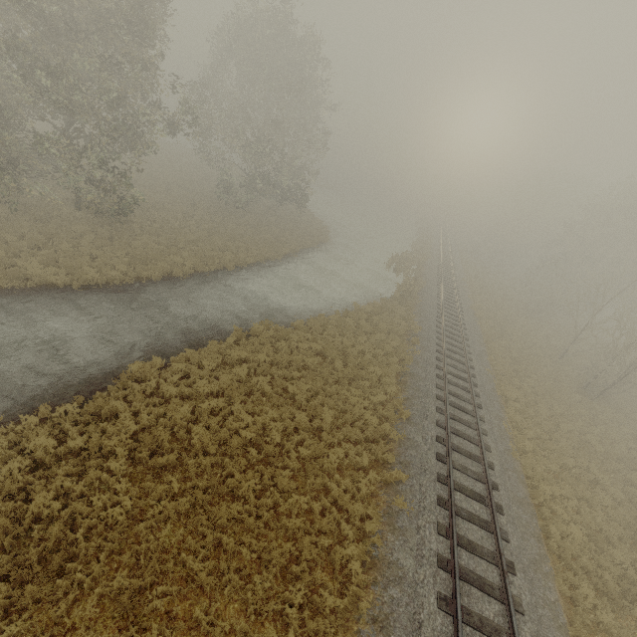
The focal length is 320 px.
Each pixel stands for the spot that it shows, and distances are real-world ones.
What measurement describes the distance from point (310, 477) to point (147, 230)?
66.1ft

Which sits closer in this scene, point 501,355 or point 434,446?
point 434,446

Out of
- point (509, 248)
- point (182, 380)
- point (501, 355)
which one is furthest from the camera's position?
point (509, 248)

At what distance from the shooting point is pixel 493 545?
10.2m

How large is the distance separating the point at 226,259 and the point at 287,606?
19639 millimetres

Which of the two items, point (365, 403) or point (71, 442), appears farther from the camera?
point (365, 403)

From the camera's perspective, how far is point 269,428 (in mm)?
12055

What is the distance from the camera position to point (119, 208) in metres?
19.8

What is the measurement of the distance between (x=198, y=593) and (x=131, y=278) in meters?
15.2

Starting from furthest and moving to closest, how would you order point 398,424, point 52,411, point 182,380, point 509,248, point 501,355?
point 509,248 → point 501,355 → point 398,424 → point 182,380 → point 52,411

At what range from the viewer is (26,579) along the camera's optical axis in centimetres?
667

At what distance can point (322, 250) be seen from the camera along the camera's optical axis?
109 feet

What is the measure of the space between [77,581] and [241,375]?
747 centimetres

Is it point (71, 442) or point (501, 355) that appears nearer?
point (71, 442)

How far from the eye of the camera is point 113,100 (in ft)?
53.4

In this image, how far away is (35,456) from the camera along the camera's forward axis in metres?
8.60

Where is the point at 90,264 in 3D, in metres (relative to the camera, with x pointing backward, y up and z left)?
(-16.78, 2.86, 12.04)

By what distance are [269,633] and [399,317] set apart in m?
19.8

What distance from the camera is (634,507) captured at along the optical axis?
48.7ft

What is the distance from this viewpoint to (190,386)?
1252cm

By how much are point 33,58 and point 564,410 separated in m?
33.1
